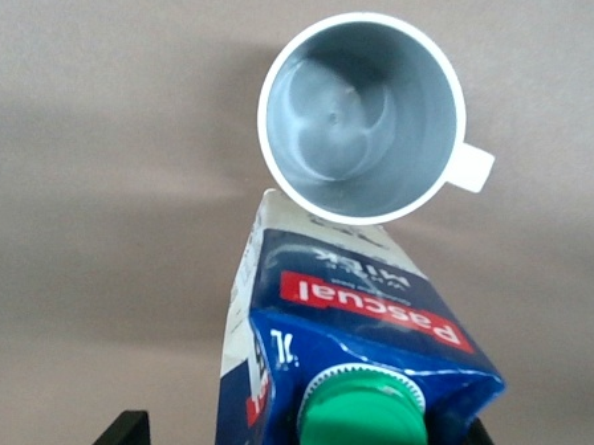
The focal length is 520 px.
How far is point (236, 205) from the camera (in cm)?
29.9
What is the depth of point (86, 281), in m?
0.301
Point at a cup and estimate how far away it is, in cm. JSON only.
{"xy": [362, 118], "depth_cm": 29.5}
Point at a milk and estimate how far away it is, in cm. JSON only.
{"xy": [357, 376], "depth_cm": 11.9}
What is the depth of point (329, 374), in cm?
12.2
